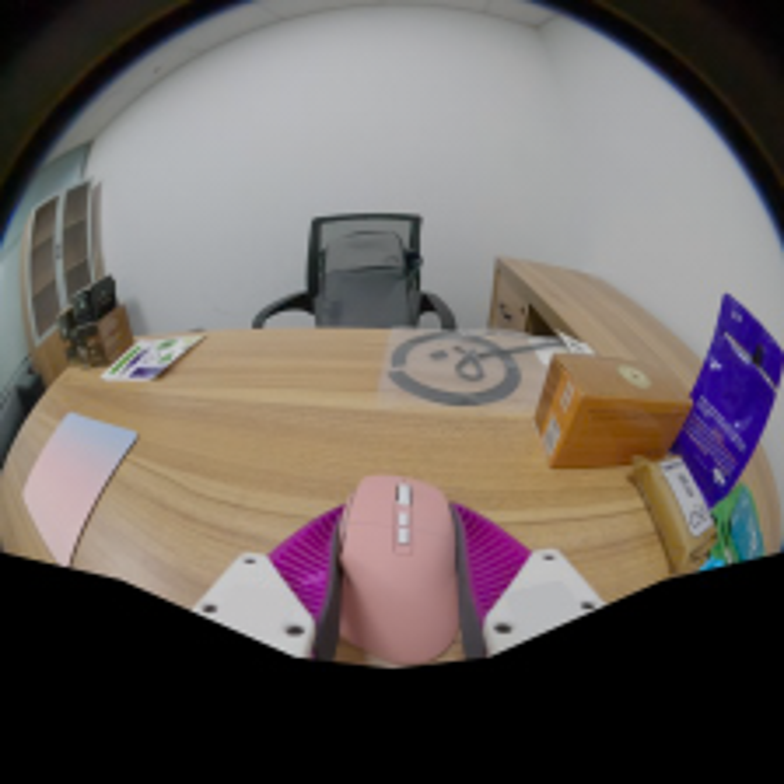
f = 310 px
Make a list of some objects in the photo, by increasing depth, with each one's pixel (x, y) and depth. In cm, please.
brown cardboard box: [593, 411], 19.1 cm
printed transparent sheet: [481, 369], 35.1 cm
colorful paper booklet: [145, 358], 39.9 cm
wooden side cabinet: [533, 299], 67.0 cm
black office chair: [362, 271], 93.4 cm

